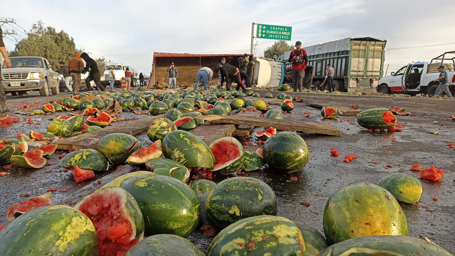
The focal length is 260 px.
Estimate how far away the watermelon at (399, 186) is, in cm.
213.1
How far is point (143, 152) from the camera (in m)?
2.566
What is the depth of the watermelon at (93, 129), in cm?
453.1
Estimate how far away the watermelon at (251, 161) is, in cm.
290.8
